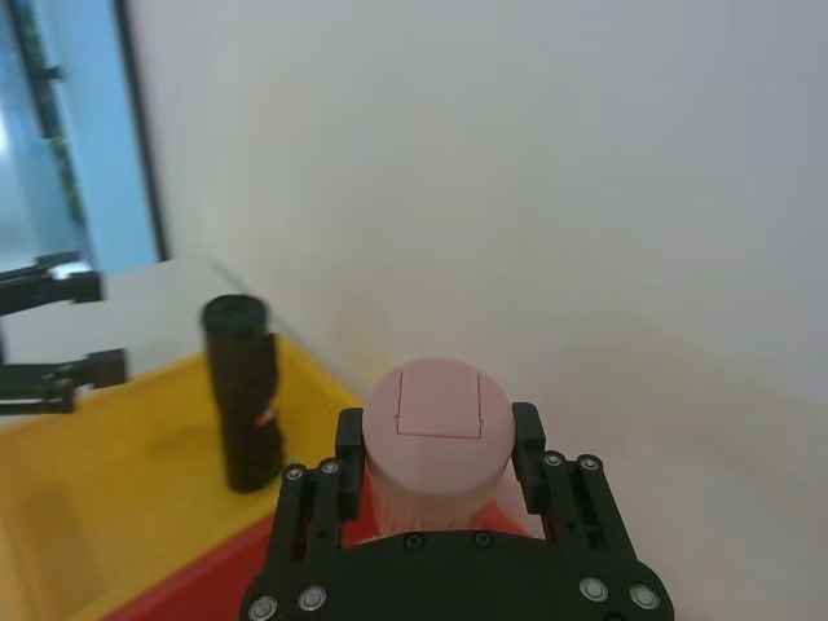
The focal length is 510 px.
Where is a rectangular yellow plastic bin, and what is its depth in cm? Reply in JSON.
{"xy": [118, 485], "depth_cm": 39.7}
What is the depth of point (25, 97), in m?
1.920
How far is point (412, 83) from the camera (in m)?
0.357
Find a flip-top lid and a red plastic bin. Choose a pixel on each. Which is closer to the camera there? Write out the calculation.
Flip-top lid: pixel (436, 445), depth ≈ 15.3 cm
Red plastic bin: pixel (220, 582), depth ≈ 27.2 cm
Compare the depths: 15.3 < 27.2
Closer to the camera: flip-top lid
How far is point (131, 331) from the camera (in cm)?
58.6
